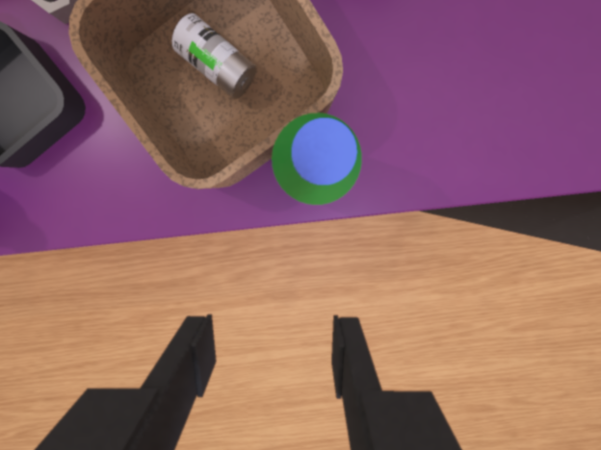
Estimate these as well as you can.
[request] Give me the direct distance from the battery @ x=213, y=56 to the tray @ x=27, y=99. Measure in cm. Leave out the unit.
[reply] 18.2
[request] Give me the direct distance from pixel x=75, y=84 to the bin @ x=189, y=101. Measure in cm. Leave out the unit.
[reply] 10.4
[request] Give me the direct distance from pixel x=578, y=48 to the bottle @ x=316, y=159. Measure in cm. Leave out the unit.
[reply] 30.8
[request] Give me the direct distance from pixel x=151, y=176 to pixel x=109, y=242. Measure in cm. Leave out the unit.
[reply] 8.0
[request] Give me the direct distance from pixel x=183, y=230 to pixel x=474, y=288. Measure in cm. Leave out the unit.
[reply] 96.8
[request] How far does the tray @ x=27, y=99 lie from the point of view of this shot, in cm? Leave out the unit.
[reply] 25.7
